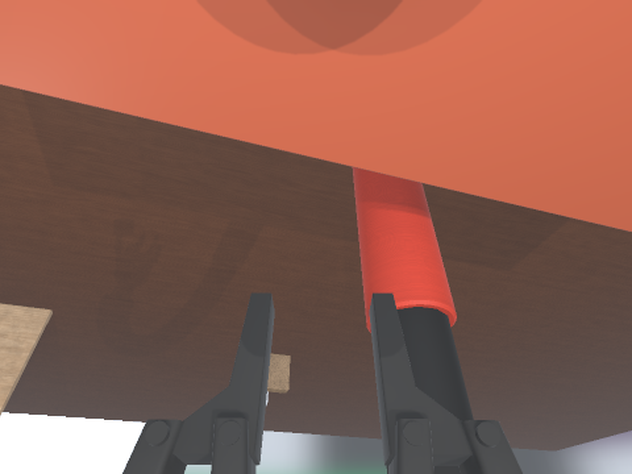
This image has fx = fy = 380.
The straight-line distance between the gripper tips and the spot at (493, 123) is 17.9 centimeters.
